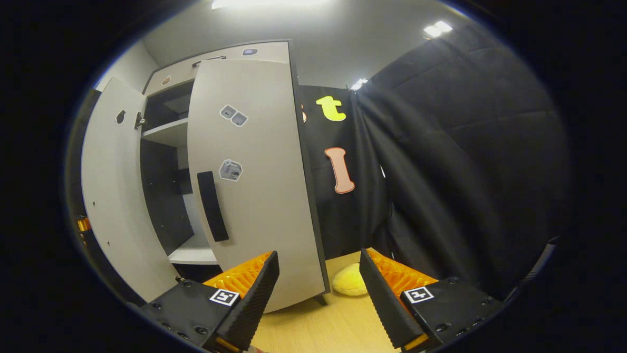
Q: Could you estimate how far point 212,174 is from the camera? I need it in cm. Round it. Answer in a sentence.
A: It's roughly 32 centimeters from the lens.
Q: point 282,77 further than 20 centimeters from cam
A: Yes.
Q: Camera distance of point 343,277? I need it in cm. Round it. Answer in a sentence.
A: It's about 56 centimeters away.
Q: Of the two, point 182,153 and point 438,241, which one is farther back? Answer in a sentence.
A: Point 438,241 sits farther back.
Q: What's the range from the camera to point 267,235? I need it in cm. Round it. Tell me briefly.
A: Approximately 36 centimeters.
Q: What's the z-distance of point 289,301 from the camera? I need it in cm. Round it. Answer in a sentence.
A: I'd estimate 37 centimeters.
